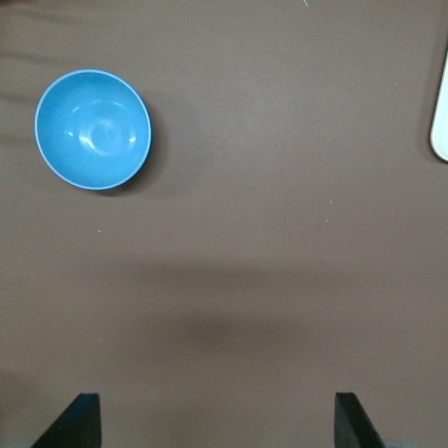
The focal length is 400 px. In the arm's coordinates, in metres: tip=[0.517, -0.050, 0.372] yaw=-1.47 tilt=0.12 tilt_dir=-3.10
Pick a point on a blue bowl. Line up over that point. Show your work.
Blue bowl: pixel (92, 127)
Going straight down, the gripper lands at: (237, 239)
Error right in the picture ≈ -0.177 m
Error up in the picture ≈ 0.146 m
Picture right, in the arm's axes = (cos(yaw), sin(yaw)) = (cos(-1.47), sin(-1.47)) = (0.101, -0.995)
Picture up, in the arm's axes = (-sin(yaw), cos(yaw)) = (0.995, 0.101)
Move = error right × picture right + error up × picture up = -0.177 × (0.101, -0.995) + 0.146 × (0.995, 0.101) = (0.127, 0.191) m
New position = tip + move = (0.517, -0.050) + (0.127, 0.191) = (0.644, 0.141) m
Distance to move = √(0.127² + 0.191²) = 0.229 m
Lined up to begin with (within 0.02 m)? 0.229 ≥ 0.02, so no
